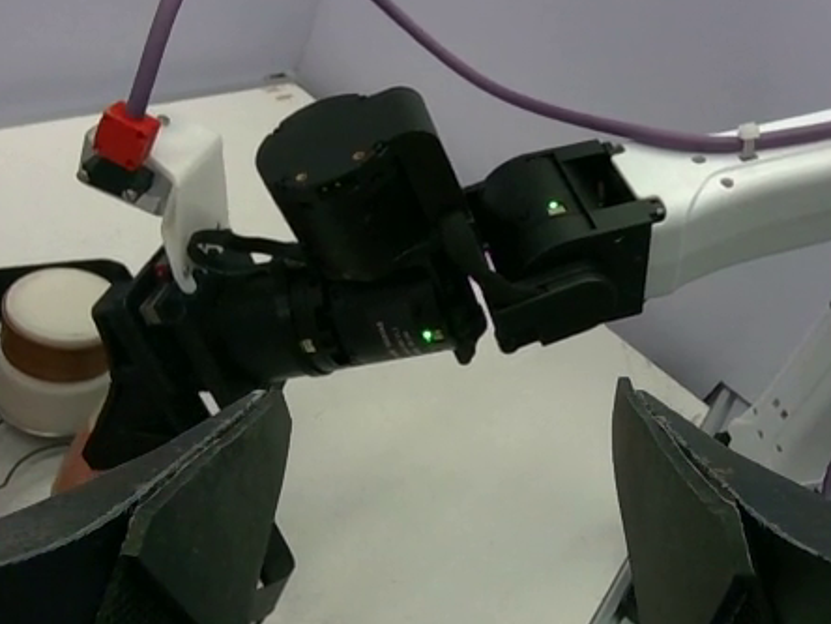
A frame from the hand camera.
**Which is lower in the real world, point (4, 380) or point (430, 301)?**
point (4, 380)

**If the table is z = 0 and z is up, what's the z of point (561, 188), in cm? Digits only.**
33.1

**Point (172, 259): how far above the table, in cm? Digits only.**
24.6

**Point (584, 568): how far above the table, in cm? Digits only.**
0.0

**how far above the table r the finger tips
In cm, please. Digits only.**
36.0

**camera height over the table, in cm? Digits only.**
46.7

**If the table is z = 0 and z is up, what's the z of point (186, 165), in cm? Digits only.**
28.3

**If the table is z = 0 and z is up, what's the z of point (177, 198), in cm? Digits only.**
27.3

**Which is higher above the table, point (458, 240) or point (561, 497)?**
point (458, 240)

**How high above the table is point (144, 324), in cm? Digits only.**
22.3

